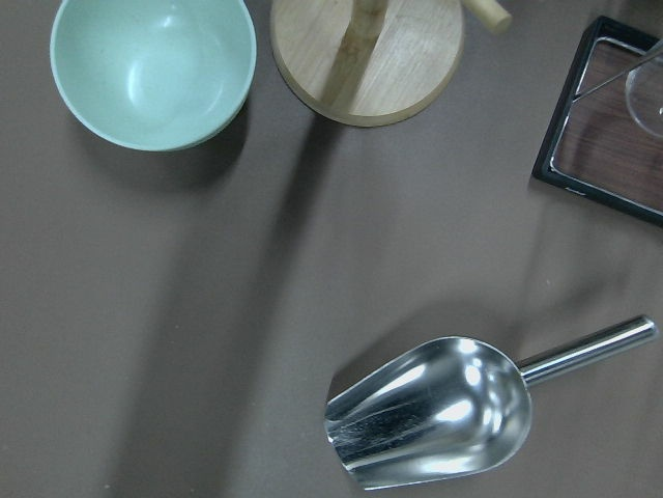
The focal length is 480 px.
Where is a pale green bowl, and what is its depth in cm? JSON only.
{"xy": [152, 73], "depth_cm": 36.0}
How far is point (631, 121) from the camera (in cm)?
37.3
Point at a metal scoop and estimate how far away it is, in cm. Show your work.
Pixel: (442, 412)
Opposite edges: (485, 343), (505, 460)
Apparent size = sqrt((505 - 485)**2 + (460 - 343)**2) = 119 px
Actual size ~ 8.2 cm
Distance = focal length * actual size / apparent size = 480 * 8.2 / 119 = 33.1 cm
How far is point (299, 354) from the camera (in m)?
0.367
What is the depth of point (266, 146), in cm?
37.0
